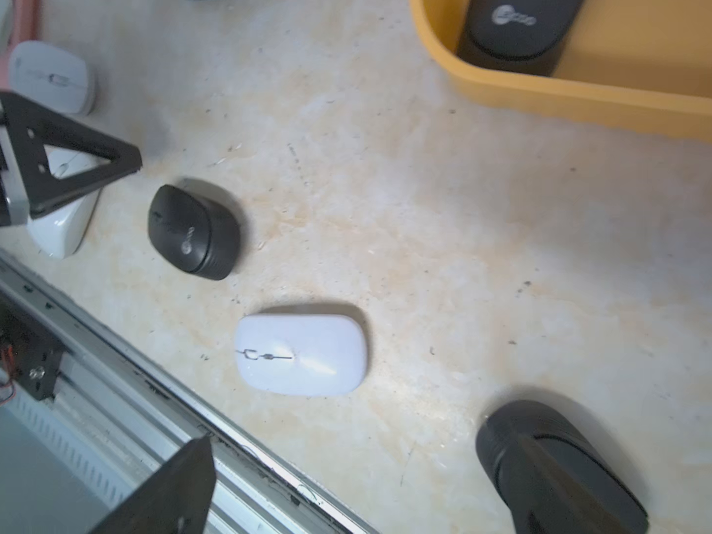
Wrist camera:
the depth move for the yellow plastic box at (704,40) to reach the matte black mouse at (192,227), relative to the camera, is farther
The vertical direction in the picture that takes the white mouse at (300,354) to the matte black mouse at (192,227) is up.
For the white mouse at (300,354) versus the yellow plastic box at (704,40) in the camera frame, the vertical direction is down.
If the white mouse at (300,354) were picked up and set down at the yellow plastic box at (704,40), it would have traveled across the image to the right.
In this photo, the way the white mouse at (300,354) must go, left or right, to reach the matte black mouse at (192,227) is left.
